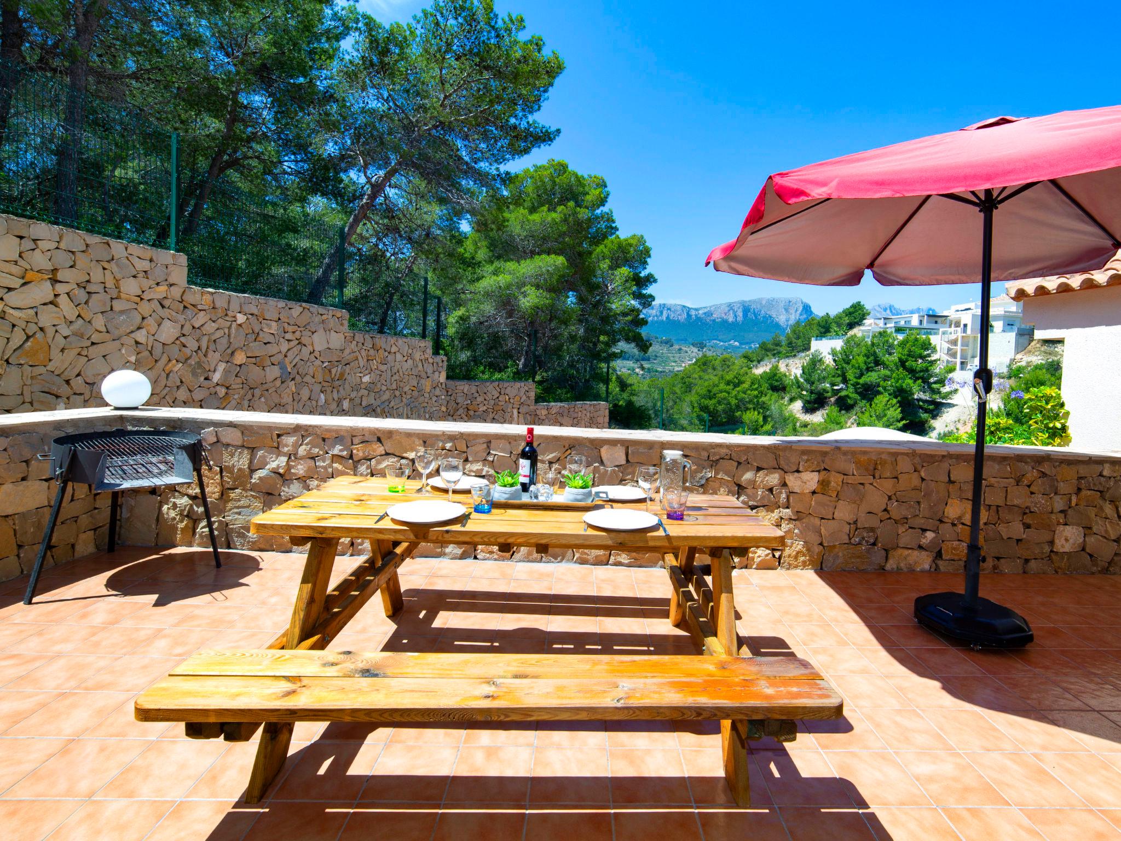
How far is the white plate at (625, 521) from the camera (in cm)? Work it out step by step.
Opposite edges: (582, 517), (658, 521)
True size ≈ 27.0 cm
Size in the image = sqrt((658 - 582)^2 + (521 - 517)^2) = 76 px
Focal length ≈ 570 px
Depth = focal length * true size / size in the image = 570 * 27.0 / 76 = 202.5 cm
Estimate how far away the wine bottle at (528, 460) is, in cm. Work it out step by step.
Opposite edges: (527, 427), (527, 492)
True size ≈ 27.0 cm
Size in the image = 492 - 427 = 65 px
Depth = focal length * true size / size in the image = 570 * 27.0 / 65 = 236.8 cm
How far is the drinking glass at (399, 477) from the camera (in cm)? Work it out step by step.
Opposite edges: (398, 457), (398, 493)
True size ≈ 22.0 cm
Size in the image = 493 - 457 = 36 px
Depth = focal length * true size / size in the image = 570 * 22.0 / 36 = 348.3 cm
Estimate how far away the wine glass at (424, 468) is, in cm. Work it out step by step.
Opposite edges: (423, 447), (423, 491)
True size ≈ 18.7 cm
Size in the image = 491 - 447 = 44 px
Depth = focal length * true size / size in the image = 570 * 18.7 / 44 = 242.2 cm
